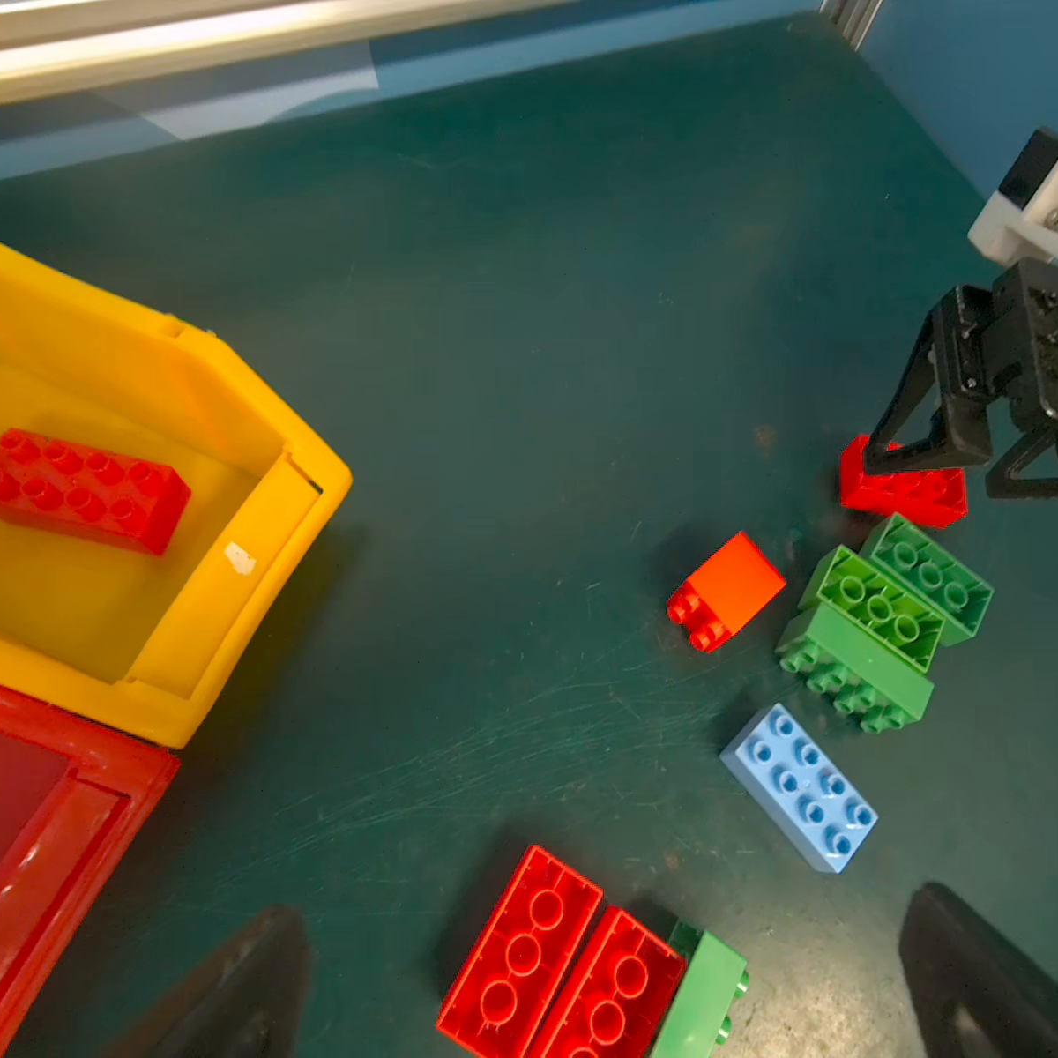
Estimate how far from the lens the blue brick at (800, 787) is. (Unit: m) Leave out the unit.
0.25

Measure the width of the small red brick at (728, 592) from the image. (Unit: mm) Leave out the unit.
31

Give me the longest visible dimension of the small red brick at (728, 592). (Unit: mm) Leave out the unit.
48

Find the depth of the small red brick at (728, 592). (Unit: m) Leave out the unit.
0.26

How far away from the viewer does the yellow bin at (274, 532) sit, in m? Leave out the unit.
0.22

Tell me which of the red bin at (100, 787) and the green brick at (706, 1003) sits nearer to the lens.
red bin

